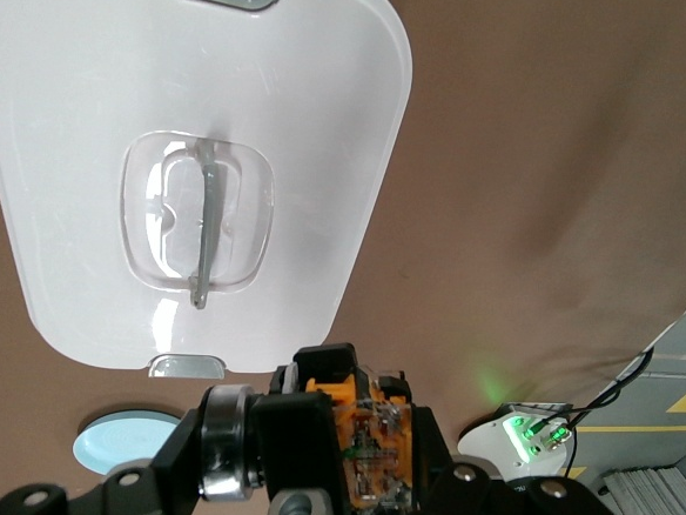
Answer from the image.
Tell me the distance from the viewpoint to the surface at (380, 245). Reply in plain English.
It's roughly 54.1 cm from the lens.

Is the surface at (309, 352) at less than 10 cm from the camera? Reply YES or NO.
NO

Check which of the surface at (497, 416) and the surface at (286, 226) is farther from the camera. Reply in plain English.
The surface at (497, 416), I'd say.

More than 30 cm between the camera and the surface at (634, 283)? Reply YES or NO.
YES

